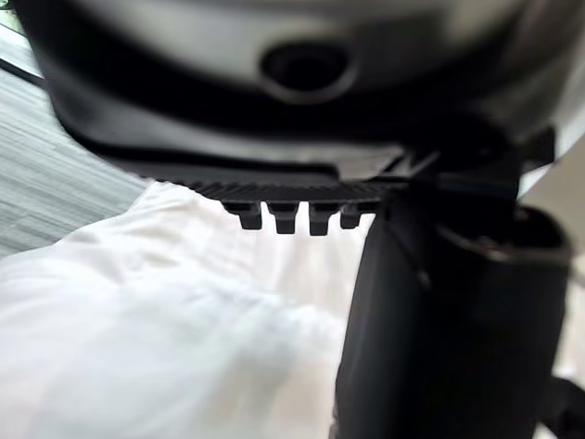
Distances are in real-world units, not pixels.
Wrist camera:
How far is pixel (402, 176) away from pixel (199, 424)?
7.1 in
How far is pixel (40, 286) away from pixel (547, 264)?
9.9 in
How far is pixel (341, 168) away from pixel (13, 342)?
7.9 in
